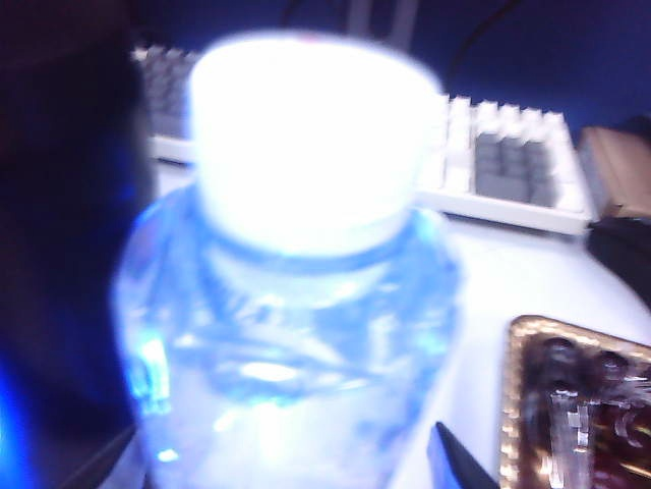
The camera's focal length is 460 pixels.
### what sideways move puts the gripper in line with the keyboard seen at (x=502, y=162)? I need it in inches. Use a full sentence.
The off-center distance of the keyboard seen at (x=502, y=162) from the gripper centerline is 5.4 inches right.

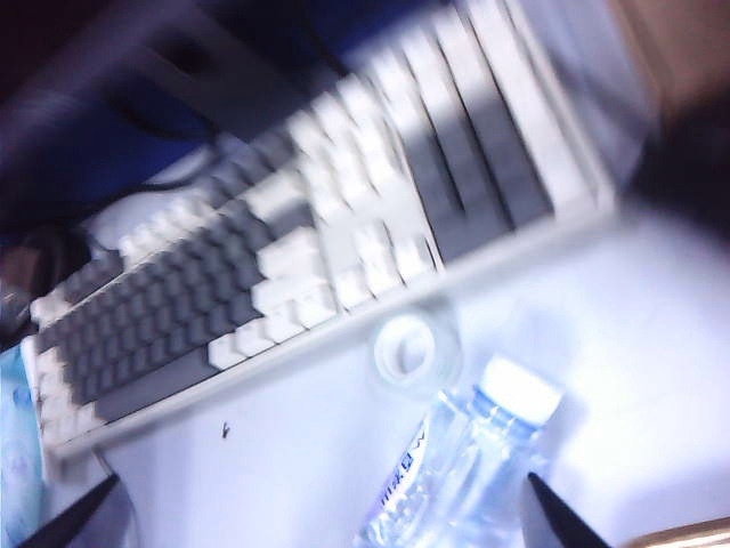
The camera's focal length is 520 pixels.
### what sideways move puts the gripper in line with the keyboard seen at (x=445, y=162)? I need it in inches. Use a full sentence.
The off-center distance of the keyboard seen at (x=445, y=162) from the gripper centerline is 1.7 inches right.

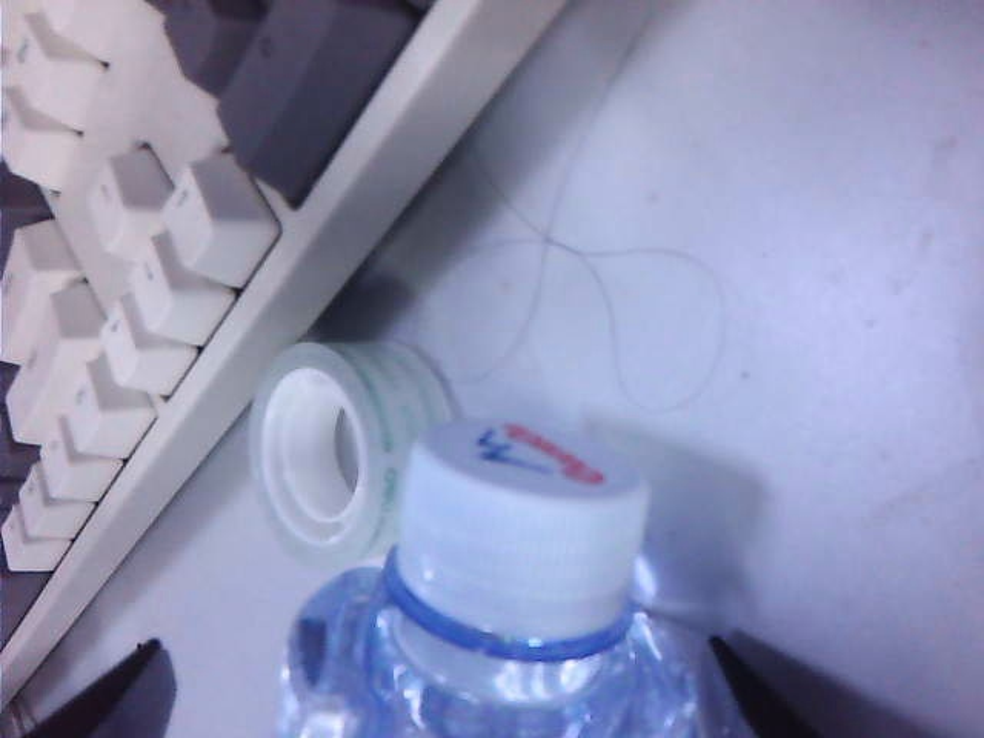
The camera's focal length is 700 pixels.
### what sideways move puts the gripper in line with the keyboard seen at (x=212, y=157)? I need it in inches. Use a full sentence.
The off-center distance of the keyboard seen at (x=212, y=157) from the gripper centerline is 1.7 inches left.

